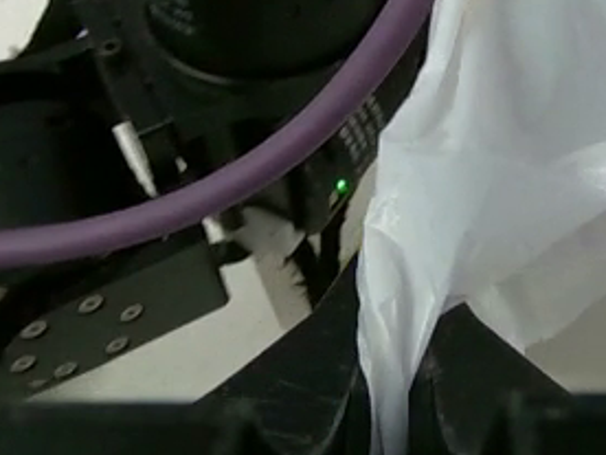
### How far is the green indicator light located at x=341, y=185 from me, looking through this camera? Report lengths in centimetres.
22.4 centimetres or so.

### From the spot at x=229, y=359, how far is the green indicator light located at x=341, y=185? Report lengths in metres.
Roughly 0.192 metres in a straight line.

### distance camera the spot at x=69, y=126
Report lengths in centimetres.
Estimated at 21.7 centimetres.

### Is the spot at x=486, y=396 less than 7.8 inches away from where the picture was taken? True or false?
true

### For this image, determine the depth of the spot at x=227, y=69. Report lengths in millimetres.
Roughly 188 millimetres from the viewpoint.

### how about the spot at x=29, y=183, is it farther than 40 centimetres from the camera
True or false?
false

